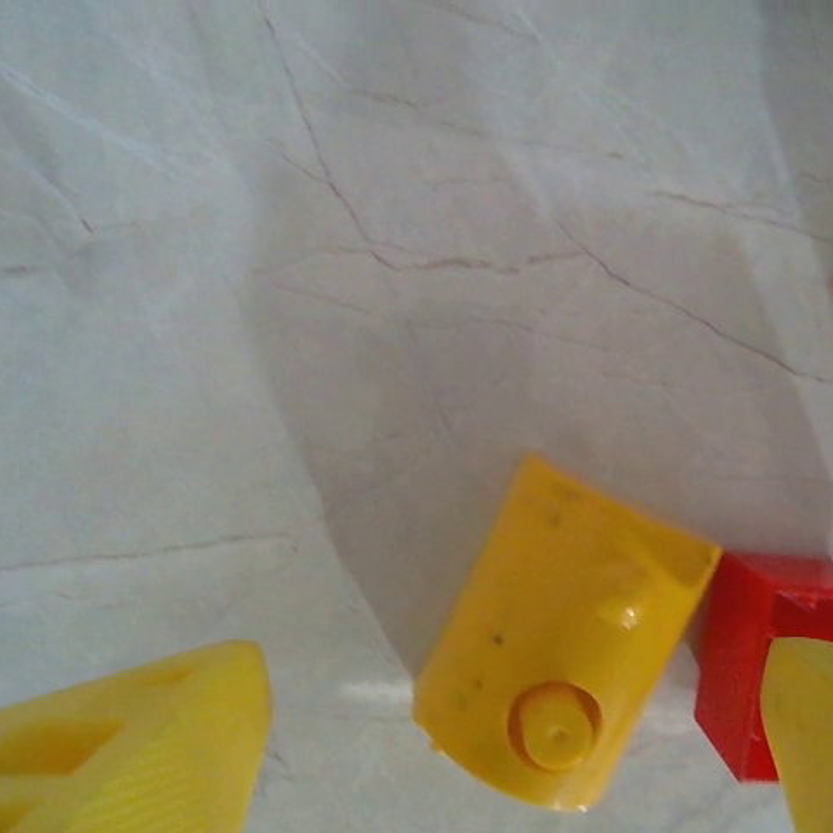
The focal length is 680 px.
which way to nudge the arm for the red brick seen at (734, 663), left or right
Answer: Pretty sure it's right.
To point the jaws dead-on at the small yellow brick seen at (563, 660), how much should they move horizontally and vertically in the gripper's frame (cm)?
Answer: Move 0.7 cm to the right and 0.1 cm up to align with the small yellow brick seen at (563, 660).
